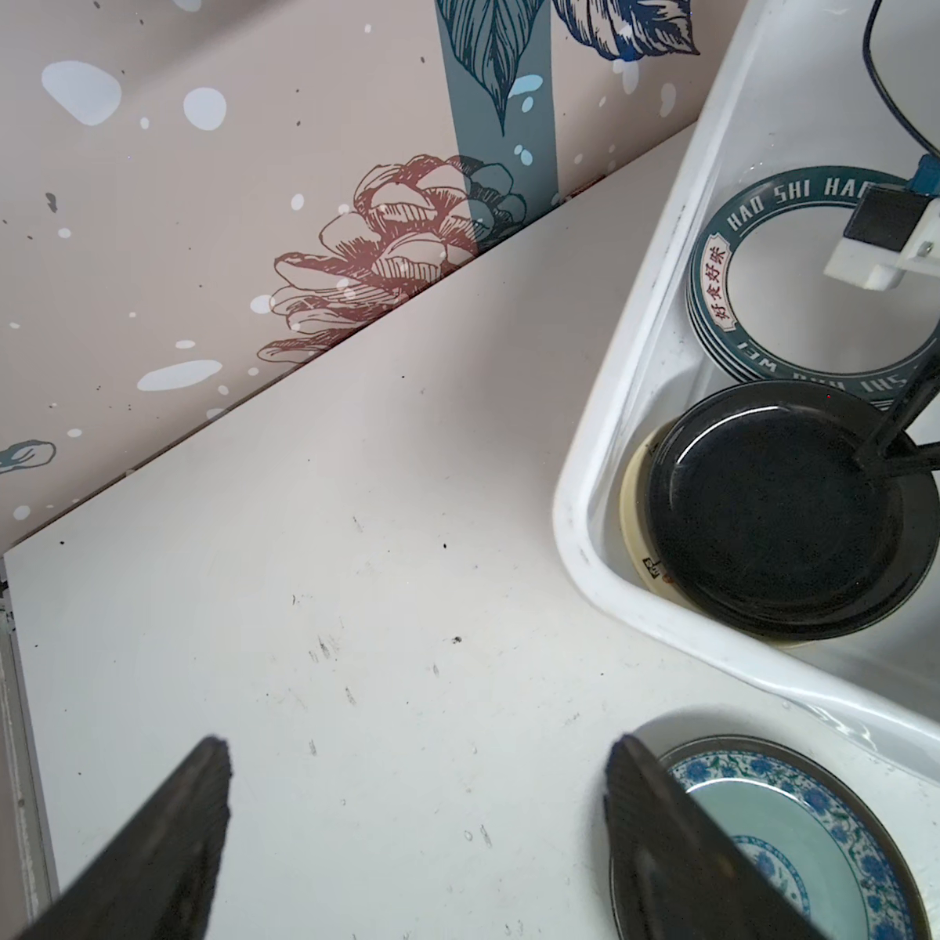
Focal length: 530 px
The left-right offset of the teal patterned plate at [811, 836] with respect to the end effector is 225 mm to the right.
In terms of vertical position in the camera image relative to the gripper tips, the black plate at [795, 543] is further up.
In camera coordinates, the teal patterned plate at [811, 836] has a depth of 295 mm.
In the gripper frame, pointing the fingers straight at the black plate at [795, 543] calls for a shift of 241 mm to the right and 104 mm down.
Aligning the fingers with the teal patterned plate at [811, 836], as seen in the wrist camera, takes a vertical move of 221 mm down.
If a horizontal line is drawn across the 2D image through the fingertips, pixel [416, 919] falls below it.
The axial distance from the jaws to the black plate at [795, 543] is 208 mm.
